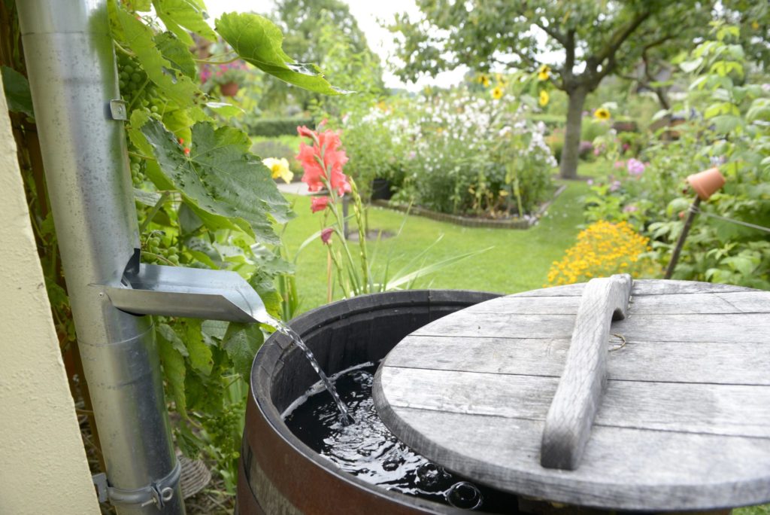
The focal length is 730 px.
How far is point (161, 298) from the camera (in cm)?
77.9
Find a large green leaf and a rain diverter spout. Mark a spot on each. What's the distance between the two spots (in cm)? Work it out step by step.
Large green leaf: pixel (220, 178), depth ≈ 87.5 cm
Rain diverter spout: pixel (186, 294), depth ≈ 76.7 cm
Offset in the image plane ≈ 13.5 cm
Depth offset = 87.5 − 76.7 = 10.8 cm
Straight-line distance = √(offset in the image plane² + depth offset²) = √(13.5² + 10.8²) = 17.3 cm
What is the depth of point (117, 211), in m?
0.792
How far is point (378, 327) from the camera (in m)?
1.099
